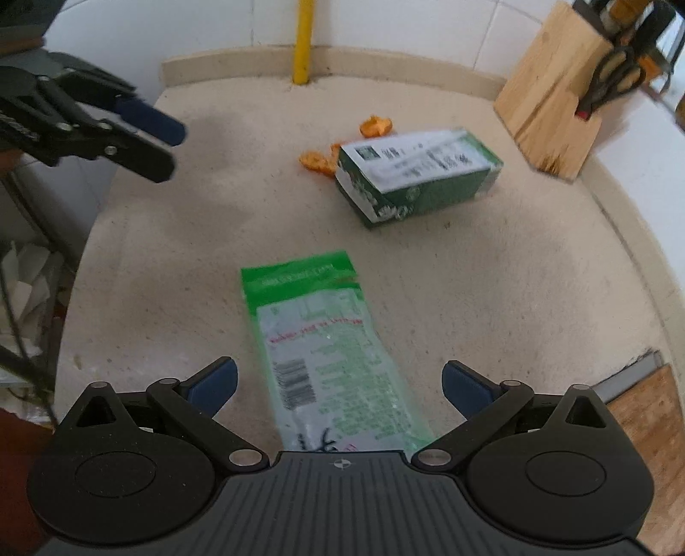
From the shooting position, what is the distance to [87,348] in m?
0.146

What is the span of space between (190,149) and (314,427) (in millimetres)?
256

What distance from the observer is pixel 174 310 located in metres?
0.169

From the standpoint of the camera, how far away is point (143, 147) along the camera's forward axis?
12.2 cm

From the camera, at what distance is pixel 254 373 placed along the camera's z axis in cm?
16.0

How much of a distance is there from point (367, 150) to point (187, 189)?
14.1 centimetres

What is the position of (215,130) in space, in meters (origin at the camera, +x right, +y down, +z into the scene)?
(-0.124, -0.156, 0.267)

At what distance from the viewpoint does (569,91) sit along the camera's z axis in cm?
22.7

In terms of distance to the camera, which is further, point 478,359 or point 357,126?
point 357,126

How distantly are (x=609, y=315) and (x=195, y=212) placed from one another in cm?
36.3

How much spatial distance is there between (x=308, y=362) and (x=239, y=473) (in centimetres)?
10.9

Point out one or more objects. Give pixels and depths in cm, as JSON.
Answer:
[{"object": "green carton", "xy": [415, 175], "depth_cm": 19.8}, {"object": "green-and-white plastic wrapper", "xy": [326, 342], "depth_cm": 16.9}]

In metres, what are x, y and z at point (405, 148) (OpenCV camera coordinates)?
(0.047, -0.104, 0.216)

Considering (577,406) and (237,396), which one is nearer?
(577,406)

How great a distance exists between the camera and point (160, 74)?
0.310 metres

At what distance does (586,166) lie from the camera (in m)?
0.319

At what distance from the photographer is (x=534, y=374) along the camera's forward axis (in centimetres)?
17.9

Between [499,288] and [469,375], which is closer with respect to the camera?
[469,375]
